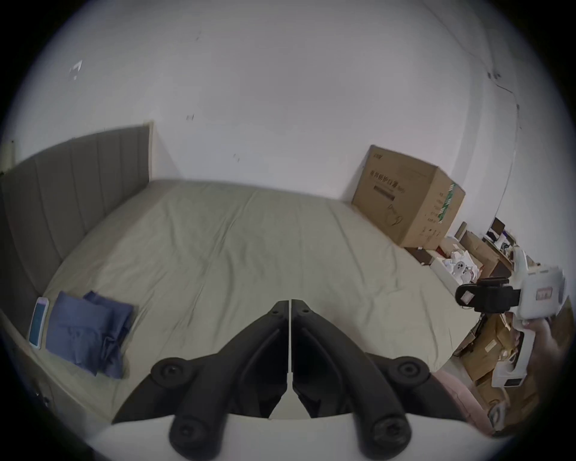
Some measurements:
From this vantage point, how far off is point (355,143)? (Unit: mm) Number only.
1076

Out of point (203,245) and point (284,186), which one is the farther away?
point (284,186)

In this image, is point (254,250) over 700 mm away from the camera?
Nope

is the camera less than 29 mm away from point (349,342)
Nope

